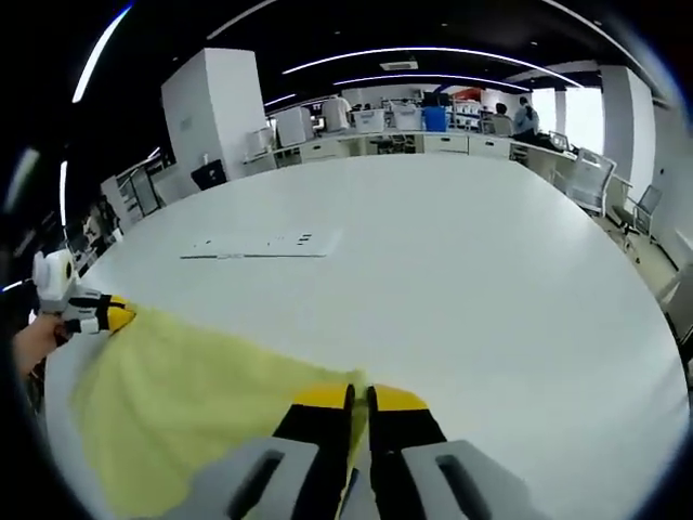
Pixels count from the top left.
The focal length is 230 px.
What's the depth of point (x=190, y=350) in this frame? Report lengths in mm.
148 millimetres
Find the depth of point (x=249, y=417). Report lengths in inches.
4.3 inches
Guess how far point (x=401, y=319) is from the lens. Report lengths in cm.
16.2 centimetres
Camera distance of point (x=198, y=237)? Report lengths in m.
0.376 metres
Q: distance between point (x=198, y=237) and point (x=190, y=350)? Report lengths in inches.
12.7 inches
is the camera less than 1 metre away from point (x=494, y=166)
yes
